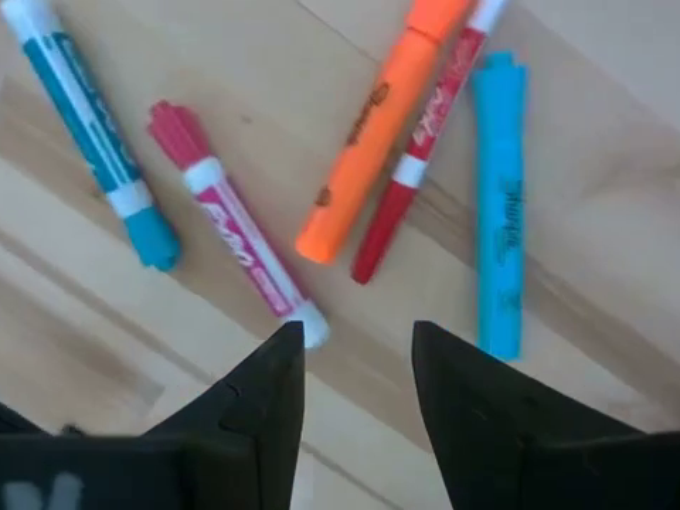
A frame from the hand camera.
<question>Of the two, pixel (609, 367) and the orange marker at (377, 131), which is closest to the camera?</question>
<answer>The closer one is the orange marker at (377, 131).</answer>
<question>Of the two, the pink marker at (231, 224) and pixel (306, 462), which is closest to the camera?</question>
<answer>The closer one is the pink marker at (231, 224).</answer>
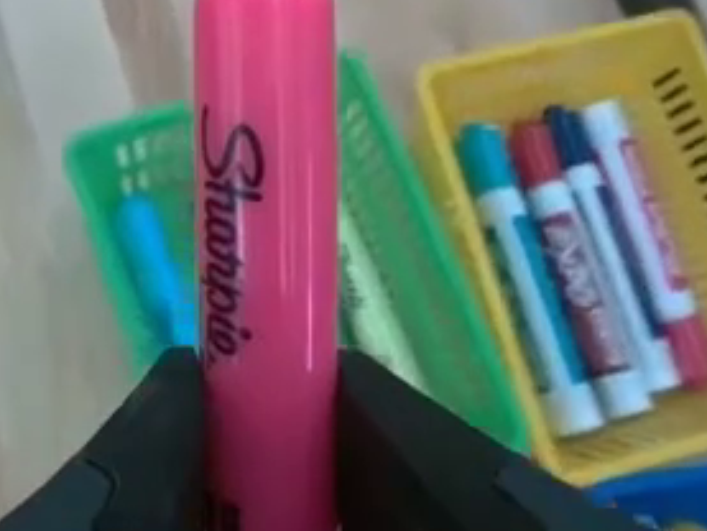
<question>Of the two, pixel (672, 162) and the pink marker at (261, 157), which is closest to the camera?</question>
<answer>The closer one is the pink marker at (261, 157).</answer>
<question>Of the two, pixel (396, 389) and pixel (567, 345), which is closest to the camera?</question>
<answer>The closer one is pixel (396, 389).</answer>
